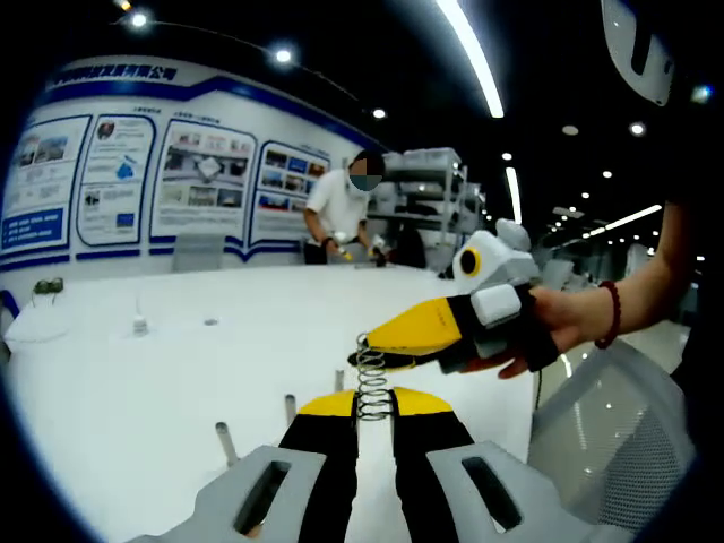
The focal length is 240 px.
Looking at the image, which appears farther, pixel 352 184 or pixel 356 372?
pixel 352 184

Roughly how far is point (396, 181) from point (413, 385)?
10.122ft

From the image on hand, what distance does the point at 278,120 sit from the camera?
78.81 inches

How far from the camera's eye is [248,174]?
1949mm

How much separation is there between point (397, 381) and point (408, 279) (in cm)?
99.7

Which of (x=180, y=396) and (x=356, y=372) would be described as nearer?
(x=180, y=396)

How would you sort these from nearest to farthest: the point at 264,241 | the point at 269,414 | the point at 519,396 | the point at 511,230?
the point at 511,230, the point at 269,414, the point at 519,396, the point at 264,241

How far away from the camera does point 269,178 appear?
7.059 feet

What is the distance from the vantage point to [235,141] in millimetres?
1729

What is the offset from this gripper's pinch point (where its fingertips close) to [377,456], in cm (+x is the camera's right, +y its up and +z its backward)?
(0.6, -12.8, -8.3)

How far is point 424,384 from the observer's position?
34.8 centimetres

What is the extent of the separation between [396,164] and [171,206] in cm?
239.6

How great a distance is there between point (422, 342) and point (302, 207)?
270.5 cm

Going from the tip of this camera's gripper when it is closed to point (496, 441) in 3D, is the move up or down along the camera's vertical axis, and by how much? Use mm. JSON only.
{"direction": "down", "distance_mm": 142}

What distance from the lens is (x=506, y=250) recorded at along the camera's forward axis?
18.1cm

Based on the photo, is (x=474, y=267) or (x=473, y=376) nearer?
(x=474, y=267)

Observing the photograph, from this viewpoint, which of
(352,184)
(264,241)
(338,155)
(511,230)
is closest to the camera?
(511,230)

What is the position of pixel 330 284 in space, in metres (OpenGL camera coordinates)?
(-0.150, -0.029, -0.969)

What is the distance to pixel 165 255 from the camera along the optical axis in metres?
1.489

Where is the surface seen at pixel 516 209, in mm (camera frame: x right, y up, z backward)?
(3562, 1617, -4799)

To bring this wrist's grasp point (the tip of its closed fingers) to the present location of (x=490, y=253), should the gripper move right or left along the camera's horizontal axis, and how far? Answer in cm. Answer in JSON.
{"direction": "right", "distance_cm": 10.3}

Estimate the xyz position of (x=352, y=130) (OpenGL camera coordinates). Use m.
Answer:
(-0.212, 2.024, -2.868)

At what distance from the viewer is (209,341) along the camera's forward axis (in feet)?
1.210

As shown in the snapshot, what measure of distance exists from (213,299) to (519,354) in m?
0.710

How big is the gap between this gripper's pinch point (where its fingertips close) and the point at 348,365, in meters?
0.284

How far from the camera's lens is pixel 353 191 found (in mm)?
1617

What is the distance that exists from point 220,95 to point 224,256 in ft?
5.182
